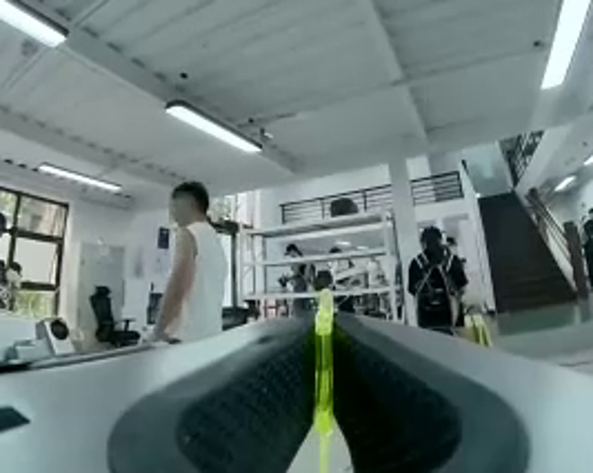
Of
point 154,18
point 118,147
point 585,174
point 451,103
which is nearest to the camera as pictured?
point 154,18

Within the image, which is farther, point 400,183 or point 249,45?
point 400,183

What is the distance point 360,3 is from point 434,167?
789.1 centimetres

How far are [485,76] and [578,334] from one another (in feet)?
10.22

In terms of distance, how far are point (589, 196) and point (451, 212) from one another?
126.73 inches

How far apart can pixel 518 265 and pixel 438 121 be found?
13.599 feet

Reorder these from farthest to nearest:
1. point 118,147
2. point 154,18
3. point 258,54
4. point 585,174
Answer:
1. point 585,174
2. point 118,147
3. point 258,54
4. point 154,18

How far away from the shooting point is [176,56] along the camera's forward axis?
245.3 centimetres

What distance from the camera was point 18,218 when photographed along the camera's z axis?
493.7 cm

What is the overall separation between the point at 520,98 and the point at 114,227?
6.87 m

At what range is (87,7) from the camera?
1.84 meters

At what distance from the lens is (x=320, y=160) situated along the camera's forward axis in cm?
475.1

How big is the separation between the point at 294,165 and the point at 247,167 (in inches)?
27.95

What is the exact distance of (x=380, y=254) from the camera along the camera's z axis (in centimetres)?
403.5

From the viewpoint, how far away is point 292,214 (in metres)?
7.95

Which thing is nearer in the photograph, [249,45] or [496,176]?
[249,45]

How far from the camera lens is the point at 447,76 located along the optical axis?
2.81 m

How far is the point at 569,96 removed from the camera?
3043 mm

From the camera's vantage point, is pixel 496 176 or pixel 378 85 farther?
pixel 496 176

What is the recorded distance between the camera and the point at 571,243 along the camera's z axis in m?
4.76

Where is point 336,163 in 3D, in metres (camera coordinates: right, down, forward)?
(0.564, -1.025, 4.642)

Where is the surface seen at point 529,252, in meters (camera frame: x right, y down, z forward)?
(4.786, 0.529, 6.163)

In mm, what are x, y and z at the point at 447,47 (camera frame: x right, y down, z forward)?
(1301, -1573, 2380)
